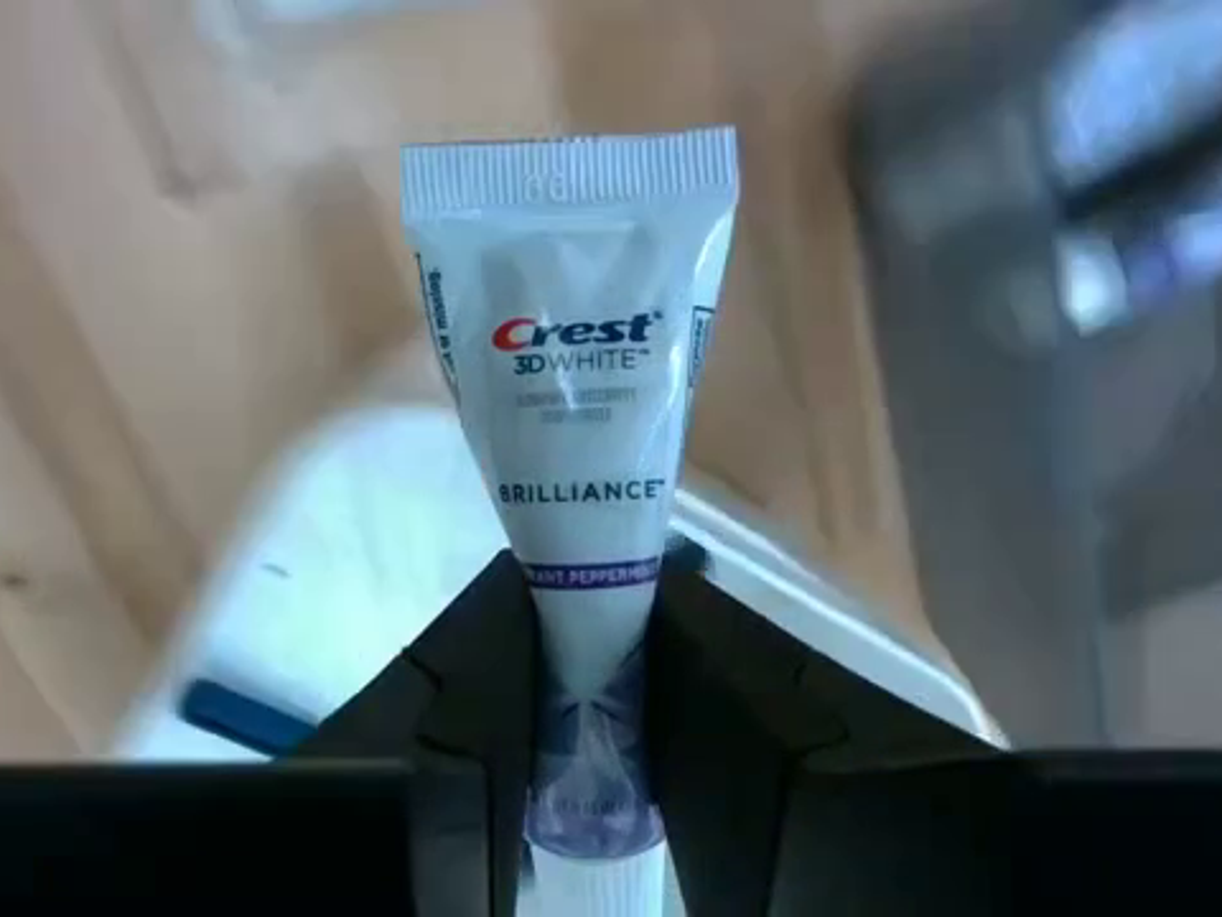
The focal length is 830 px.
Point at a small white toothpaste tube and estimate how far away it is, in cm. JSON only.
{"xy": [568, 230], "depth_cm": 8.7}
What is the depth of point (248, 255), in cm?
18.6
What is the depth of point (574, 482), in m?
0.087
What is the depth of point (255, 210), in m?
0.183
